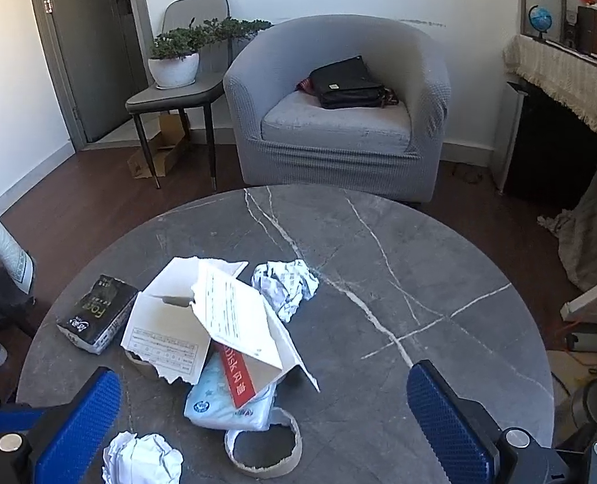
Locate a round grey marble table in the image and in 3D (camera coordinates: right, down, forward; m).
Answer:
(438,279), at (0.136, 0.034, 0.326)

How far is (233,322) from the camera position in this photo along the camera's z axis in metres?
0.203

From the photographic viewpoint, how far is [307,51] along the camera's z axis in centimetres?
130.7

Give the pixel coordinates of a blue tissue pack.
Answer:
(223,403)

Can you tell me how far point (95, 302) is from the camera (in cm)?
28.7

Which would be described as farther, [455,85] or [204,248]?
[455,85]

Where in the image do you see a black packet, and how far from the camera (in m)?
[99, 313], 0.274 m

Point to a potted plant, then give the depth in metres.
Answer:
(177, 59), 1.240 metres

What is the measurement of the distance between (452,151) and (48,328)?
1.733 metres

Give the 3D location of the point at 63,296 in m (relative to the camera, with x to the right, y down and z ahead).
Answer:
(-0.255, 0.057, 0.323)

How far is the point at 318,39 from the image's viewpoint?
4.253ft

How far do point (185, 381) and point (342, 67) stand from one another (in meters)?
1.346

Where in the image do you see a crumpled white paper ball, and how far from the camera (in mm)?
[143, 469], 163 mm

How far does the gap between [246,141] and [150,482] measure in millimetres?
1106

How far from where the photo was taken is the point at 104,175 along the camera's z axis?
172.6 cm

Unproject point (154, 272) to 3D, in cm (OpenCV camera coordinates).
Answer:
(-14.9, 3.1, 34.7)

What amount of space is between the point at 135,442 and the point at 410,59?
1.258 meters

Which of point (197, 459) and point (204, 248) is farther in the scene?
point (204, 248)

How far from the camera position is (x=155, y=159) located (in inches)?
62.29

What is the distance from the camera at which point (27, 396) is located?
0.226 meters

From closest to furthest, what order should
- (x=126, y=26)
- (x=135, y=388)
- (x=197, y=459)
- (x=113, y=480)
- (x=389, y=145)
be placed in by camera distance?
1. (x=113, y=480)
2. (x=197, y=459)
3. (x=135, y=388)
4. (x=389, y=145)
5. (x=126, y=26)

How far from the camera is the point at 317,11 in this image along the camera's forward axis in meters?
1.330

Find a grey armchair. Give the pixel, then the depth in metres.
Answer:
(337, 129), 1.055 metres
